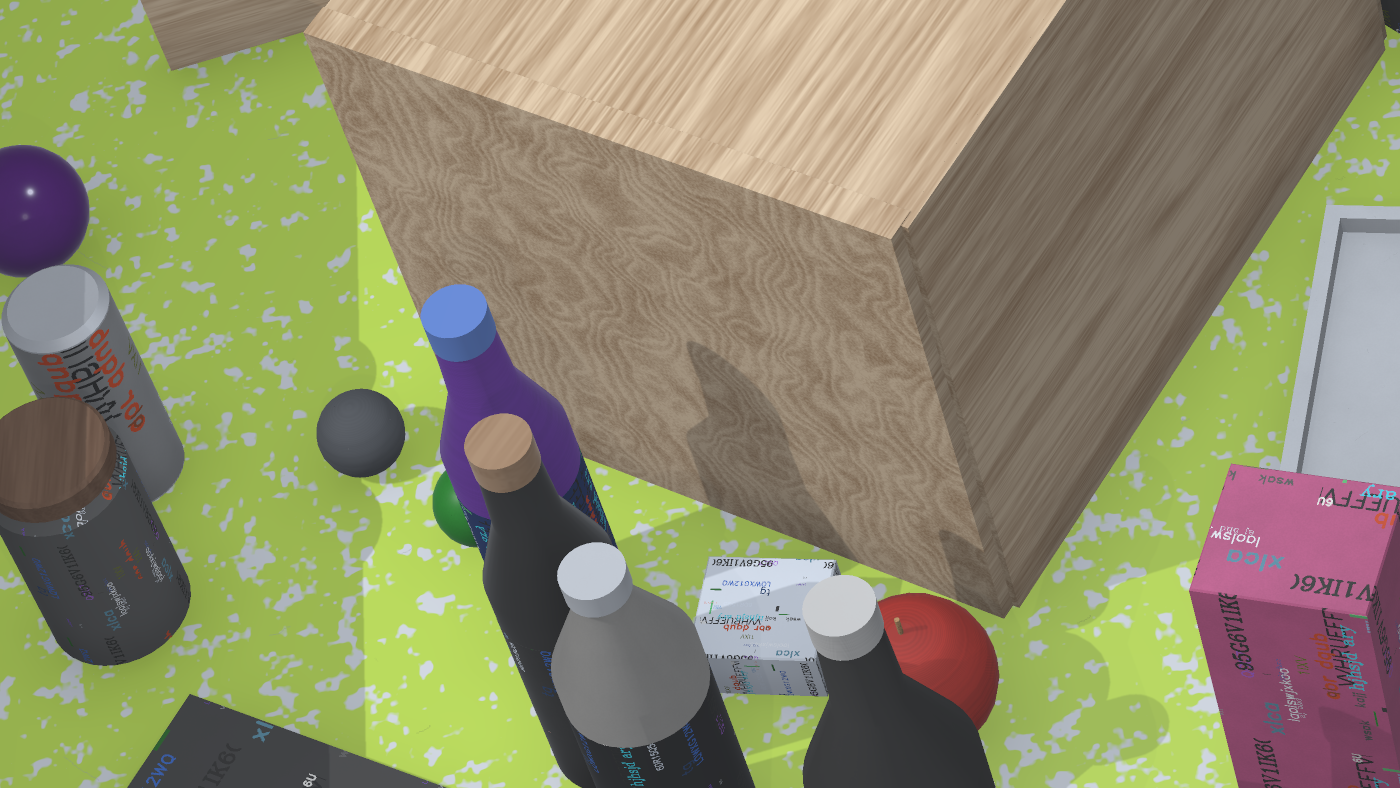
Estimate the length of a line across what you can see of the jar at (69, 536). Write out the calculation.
Real size: about 6.9 cm
Edges: (15, 563), (149, 498)
Size in the image = sqrt((149 - 15)^2 + (563 - 498)^2) = 149 px
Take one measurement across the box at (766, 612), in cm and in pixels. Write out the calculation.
Real size: about 6.3 cm
Edges: (764, 694), (768, 558)
Size in the image = sqrt((768 - 764)^2 + (694 - 558)^2) = 136 px
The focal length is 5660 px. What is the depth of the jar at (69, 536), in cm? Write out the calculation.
Depth = focal length * real size / size in the image = 5660 * 6.9 / 149 = 262.1 cm
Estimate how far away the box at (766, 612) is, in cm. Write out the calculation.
Depth = focal length * real size / size in the image = 5660 * 6.3 / 136 = 262.2 cm
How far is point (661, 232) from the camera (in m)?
2.50
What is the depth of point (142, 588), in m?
2.66
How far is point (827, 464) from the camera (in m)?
2.58
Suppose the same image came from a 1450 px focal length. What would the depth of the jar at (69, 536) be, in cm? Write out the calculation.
Depth = focal length * real size / size in the image = 1450 * 6.9 / 149 = 67.1 cm
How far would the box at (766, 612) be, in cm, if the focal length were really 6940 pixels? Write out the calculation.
Depth = focal length * real size / size in the image = 6940 * 6.3 / 136 = 321.5 cm
